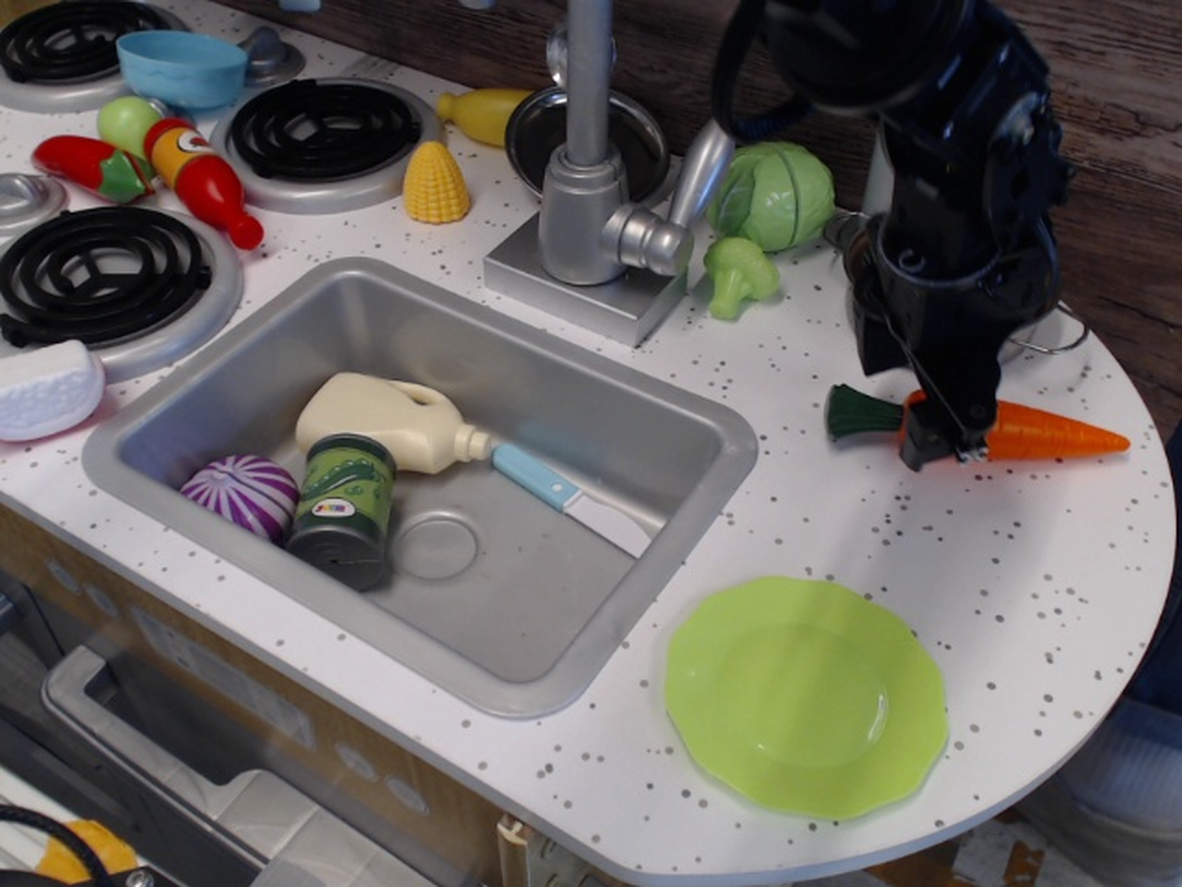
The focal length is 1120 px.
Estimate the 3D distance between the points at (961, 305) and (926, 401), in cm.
4.3
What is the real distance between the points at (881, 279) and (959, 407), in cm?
7.3
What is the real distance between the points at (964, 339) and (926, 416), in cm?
3.1
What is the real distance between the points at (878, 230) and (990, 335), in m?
0.063
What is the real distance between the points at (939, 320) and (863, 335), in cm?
7.4
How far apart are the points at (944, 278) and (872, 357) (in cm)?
11.2
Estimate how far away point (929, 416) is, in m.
0.412
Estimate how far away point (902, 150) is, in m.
0.362
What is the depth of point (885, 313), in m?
0.454
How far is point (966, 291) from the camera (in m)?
0.384
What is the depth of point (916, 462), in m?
0.442
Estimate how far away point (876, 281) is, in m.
0.445
